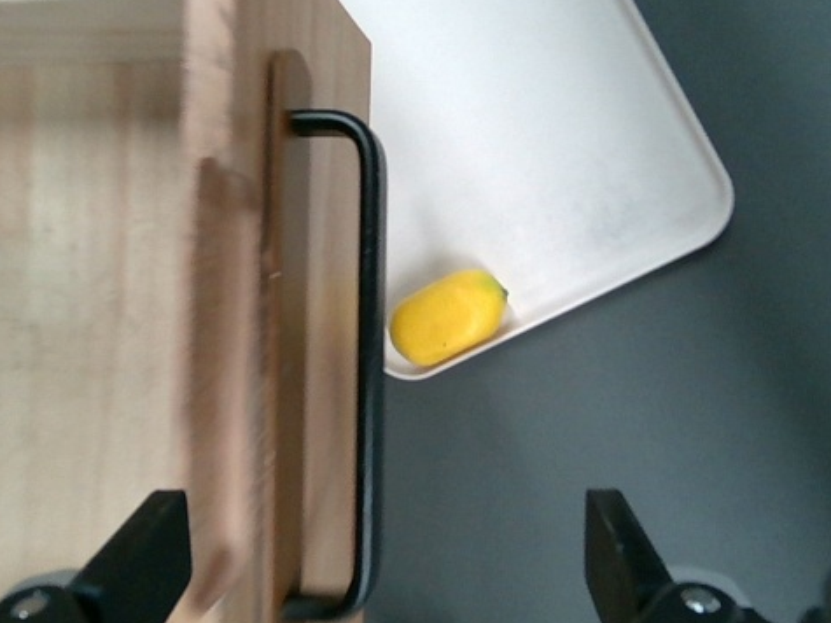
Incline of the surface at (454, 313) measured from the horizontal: 11°
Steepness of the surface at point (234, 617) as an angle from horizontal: 90°
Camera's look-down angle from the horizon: 76°
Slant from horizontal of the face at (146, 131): 5°
